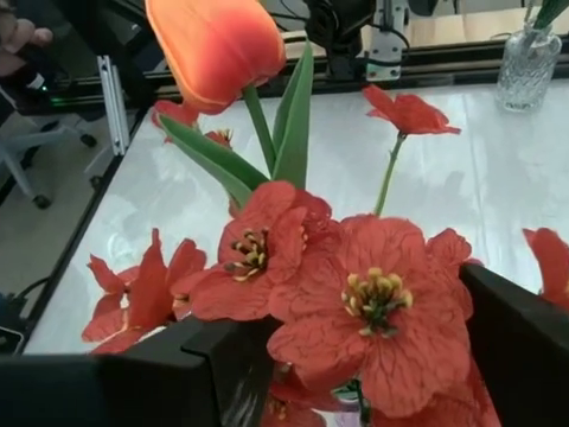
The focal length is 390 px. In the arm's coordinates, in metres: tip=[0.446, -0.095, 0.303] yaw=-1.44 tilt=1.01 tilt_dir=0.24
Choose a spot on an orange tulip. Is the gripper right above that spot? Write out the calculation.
Orange tulip: at (216, 48)
Where the gripper would land: (376, 280)
Gap right in the image ~ -0.038 m
Gap up in the image ~ 0.049 m
Image right, in the arm's axes = (cos(yaw), sin(yaw)) = (cos(-1.44), sin(-1.44)) = (0.130, -0.991)
Image up, in the arm's axes = (-sin(yaw), cos(yaw)) = (0.991, 0.130)
Move = gap right * image right + gap up * image up = -0.038 * (0.130, -0.991) + 0.049 * (0.991, 0.130) = (0.044, 0.044) m
Target = tip + move = (0.446, -0.095) + (0.044, 0.044) = (0.490, -0.051) m
Distance to move = sqrt(0.044**2 + 0.044**2) = 0.062 m
Lined up (within 0.02 m)? 0.062 >= 0.02, so no
